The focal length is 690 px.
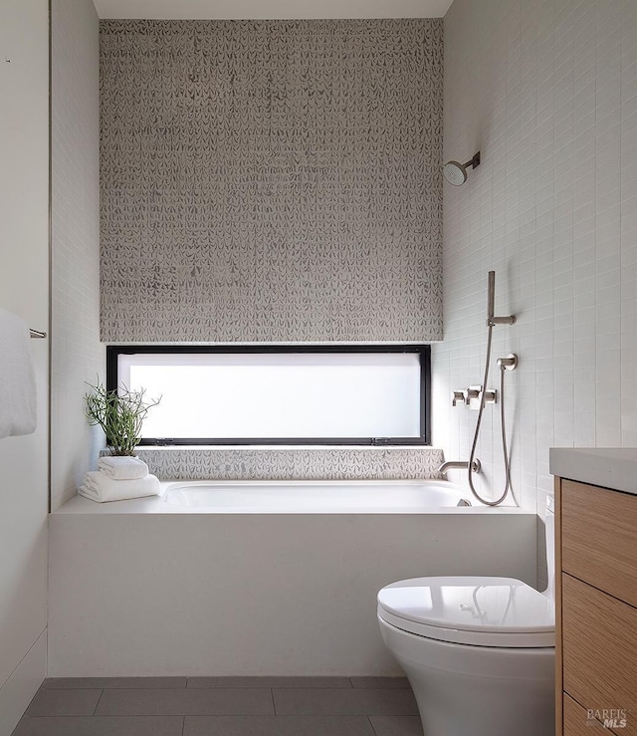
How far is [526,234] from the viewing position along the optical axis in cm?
248

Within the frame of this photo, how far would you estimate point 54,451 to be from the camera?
2607 millimetres

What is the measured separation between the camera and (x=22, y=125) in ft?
7.36

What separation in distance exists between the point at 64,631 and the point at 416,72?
297 centimetres

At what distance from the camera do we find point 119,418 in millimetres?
3146

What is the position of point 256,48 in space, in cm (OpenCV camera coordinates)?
(-31, -159, 343)

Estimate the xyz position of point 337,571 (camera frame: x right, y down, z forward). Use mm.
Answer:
(71, 746, 2535)

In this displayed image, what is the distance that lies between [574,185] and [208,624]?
196 centimetres

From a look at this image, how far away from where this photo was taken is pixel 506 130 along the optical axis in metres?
2.68

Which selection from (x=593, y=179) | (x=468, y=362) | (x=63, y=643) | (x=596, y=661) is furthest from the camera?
(x=468, y=362)

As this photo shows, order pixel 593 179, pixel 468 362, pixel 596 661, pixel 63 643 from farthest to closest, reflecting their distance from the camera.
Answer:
pixel 468 362 > pixel 63 643 > pixel 593 179 > pixel 596 661

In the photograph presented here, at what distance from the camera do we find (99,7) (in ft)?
10.8

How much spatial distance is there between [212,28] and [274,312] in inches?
56.7

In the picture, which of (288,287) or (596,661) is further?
(288,287)

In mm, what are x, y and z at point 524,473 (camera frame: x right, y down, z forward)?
(755, 388, 2537)

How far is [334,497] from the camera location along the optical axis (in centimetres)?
327

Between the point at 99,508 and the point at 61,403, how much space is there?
44 cm

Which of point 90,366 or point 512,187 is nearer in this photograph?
point 512,187

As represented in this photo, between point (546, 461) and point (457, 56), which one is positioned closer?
point (546, 461)

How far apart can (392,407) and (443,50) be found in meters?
1.82

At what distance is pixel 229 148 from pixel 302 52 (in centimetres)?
61

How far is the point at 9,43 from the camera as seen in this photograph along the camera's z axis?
211 cm

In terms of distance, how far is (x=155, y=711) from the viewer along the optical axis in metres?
2.29
